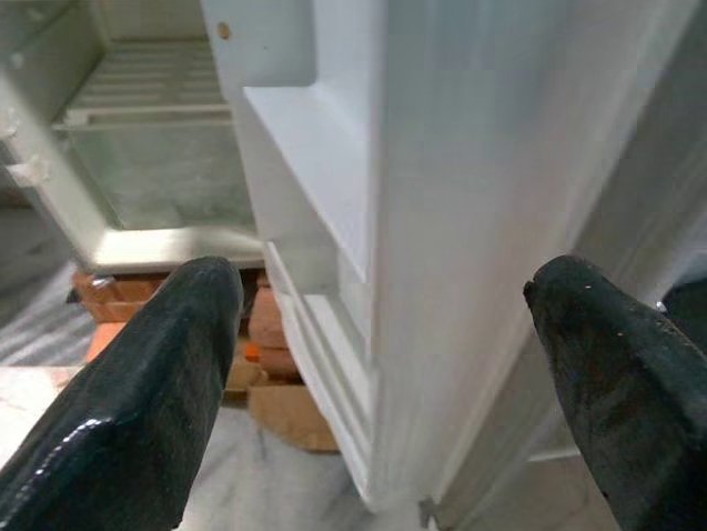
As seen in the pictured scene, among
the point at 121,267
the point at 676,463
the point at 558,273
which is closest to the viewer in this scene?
the point at 676,463

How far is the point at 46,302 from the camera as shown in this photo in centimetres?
102.4

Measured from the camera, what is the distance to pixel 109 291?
846 mm

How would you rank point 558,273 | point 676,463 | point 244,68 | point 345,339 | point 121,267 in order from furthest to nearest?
1. point 121,267
2. point 345,339
3. point 244,68
4. point 558,273
5. point 676,463

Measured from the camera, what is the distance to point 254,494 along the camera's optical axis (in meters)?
0.762

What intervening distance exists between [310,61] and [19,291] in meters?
1.019

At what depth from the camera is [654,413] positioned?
0.063 metres

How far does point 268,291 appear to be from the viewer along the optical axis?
80.4 cm

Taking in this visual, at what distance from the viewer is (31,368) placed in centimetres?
91.8

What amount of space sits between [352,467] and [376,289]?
339 millimetres

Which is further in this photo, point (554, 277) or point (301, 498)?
point (301, 498)

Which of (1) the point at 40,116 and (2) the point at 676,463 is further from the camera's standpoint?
(1) the point at 40,116

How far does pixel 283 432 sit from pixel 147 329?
78.7 cm

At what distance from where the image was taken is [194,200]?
0.800 metres

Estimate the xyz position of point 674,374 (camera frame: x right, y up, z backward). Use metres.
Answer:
(0.045, -0.015, -0.063)

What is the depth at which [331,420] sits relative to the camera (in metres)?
0.532

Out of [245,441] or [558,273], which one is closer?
[558,273]

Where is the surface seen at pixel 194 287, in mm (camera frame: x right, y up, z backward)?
(-29, -4, -82)

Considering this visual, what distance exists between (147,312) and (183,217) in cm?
80.8

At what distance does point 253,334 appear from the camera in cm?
77.1

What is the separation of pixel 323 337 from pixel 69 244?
487mm

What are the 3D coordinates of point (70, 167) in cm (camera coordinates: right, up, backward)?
(-45.2, 15.7, -70.9)

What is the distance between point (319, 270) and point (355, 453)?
0.236 meters
